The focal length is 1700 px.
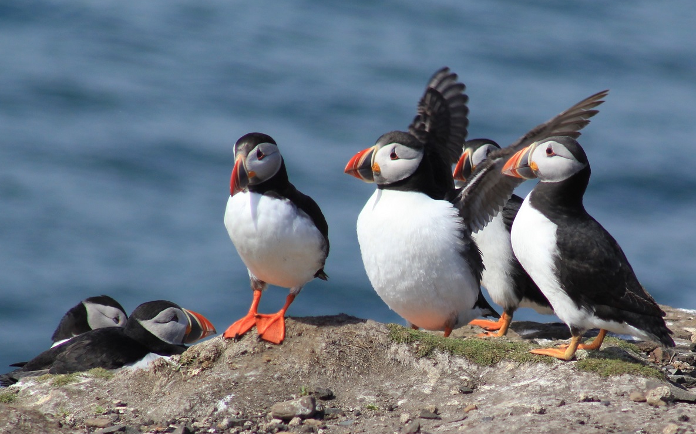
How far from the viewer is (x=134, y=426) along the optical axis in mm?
10046

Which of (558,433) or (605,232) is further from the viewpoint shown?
(605,232)

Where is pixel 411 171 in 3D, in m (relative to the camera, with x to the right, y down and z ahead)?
(0.48, -0.34, 12.91)

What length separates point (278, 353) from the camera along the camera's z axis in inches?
449

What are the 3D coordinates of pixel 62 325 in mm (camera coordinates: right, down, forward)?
(-2881, 1091, 17140)

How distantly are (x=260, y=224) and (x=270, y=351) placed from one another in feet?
3.97

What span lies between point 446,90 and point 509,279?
195 centimetres

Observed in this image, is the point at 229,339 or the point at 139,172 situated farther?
the point at 139,172

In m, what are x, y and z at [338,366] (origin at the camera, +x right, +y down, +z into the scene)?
(-0.06, 0.98, 11.10)

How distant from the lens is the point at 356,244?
112 feet

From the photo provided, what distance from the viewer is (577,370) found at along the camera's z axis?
10.7 metres

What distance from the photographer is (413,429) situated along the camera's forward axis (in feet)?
30.5

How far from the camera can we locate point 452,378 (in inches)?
428

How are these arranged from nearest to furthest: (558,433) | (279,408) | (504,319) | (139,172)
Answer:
(558,433), (279,408), (504,319), (139,172)

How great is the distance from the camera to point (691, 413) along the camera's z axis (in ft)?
30.0

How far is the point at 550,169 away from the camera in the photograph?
11399 mm

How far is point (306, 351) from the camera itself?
11359mm

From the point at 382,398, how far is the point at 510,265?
456cm

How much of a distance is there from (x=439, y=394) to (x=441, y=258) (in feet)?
7.31

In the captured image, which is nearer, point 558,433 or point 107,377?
point 558,433

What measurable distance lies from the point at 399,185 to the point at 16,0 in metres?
40.8

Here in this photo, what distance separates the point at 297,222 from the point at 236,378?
73.8 inches

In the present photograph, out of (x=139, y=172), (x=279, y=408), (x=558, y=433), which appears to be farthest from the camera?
(x=139, y=172)
